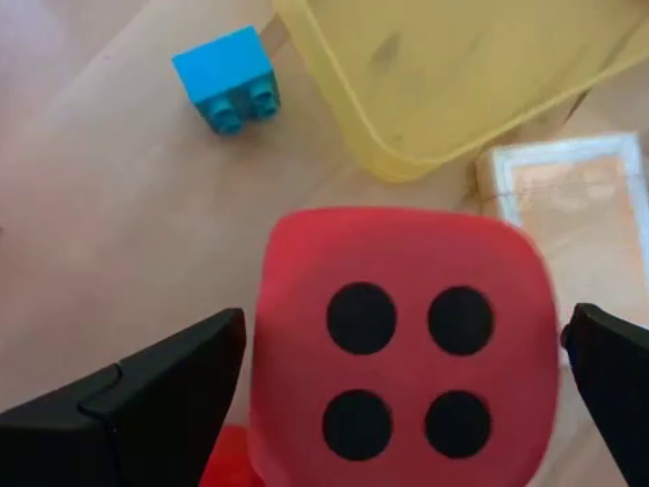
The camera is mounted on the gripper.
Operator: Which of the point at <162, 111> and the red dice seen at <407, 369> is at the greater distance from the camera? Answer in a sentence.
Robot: Of the point at <162, 111> and the red dice seen at <407, 369>, the more remote from the camera is the point at <162, 111>.
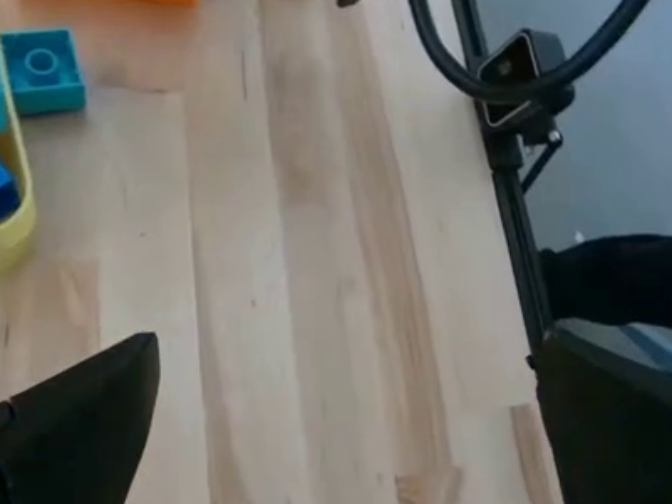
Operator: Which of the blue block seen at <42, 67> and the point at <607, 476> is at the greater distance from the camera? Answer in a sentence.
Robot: Of the blue block seen at <42, 67> and the point at <607, 476>, the more remote from the camera is the blue block seen at <42, 67>.
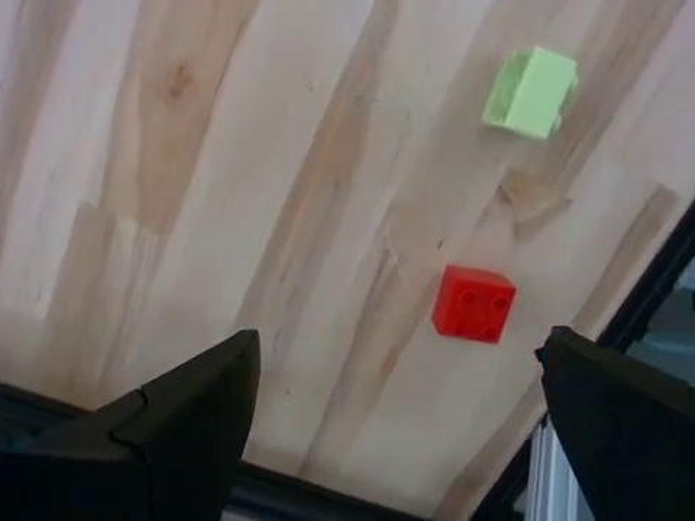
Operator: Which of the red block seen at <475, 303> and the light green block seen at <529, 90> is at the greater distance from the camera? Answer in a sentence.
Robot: Of the red block seen at <475, 303> and the light green block seen at <529, 90>, the more remote from the camera is the red block.
